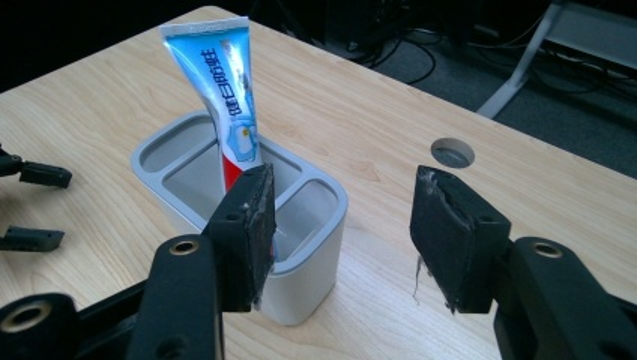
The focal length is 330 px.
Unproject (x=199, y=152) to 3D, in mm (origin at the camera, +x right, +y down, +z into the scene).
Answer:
(-83, -19, 228)

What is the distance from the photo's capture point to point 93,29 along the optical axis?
670mm

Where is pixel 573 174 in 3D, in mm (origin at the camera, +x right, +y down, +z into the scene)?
(280, -5, 355)

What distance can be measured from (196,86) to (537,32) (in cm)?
155.9

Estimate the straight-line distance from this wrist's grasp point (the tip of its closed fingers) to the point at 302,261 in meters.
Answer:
0.073

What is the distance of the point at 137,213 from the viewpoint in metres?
0.330

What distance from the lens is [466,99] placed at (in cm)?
145.4

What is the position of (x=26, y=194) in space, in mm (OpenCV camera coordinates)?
(-312, 16, 347)

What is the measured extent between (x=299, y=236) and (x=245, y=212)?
19.4 centimetres

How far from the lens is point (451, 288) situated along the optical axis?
0.080m

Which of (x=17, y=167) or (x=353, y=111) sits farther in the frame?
(x=353, y=111)

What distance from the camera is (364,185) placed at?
348mm

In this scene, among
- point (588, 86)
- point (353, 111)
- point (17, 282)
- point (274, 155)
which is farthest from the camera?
point (588, 86)

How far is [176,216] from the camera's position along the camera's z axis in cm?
21.2

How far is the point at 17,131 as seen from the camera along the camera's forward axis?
16.07 inches

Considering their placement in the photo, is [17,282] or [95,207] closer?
[17,282]

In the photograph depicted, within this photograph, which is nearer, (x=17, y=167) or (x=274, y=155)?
(x=274, y=155)

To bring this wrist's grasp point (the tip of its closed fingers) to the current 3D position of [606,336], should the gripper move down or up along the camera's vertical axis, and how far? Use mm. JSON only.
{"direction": "down", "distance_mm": 16}

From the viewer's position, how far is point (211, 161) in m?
0.242

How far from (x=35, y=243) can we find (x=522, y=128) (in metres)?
1.561

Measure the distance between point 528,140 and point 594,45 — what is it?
1.263m

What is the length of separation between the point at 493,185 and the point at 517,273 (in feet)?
1.048

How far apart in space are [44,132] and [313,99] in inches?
13.48

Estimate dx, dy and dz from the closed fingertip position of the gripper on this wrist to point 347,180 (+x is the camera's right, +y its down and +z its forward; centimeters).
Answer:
(2.3, -0.5, 24.0)

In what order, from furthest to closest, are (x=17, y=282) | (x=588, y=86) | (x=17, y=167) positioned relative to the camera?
(x=588, y=86)
(x=17, y=167)
(x=17, y=282)

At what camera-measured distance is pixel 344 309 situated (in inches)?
10.48

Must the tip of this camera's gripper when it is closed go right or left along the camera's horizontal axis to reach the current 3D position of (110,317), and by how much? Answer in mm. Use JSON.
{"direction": "left", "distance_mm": 49}
